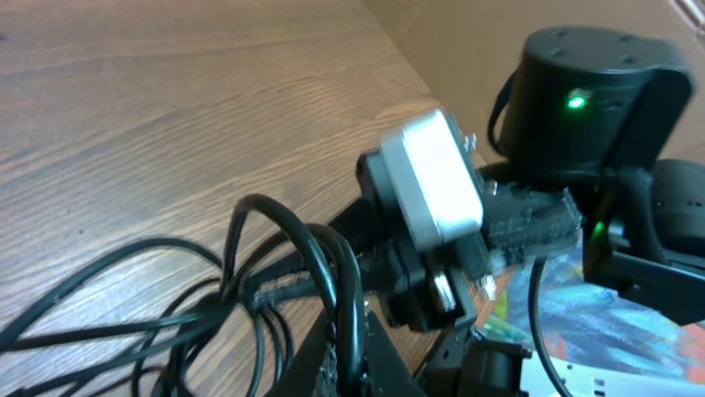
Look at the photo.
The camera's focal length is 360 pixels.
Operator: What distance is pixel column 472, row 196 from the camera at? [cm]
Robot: 11.7 centimeters.
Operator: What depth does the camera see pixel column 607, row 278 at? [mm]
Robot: 190 millimeters.
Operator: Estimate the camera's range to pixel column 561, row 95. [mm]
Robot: 153 millimeters.
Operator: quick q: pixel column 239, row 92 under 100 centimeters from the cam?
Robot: Yep.
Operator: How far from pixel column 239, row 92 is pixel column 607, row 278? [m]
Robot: 0.527 meters.
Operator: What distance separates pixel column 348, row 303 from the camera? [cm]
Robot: 8.0 centimeters.
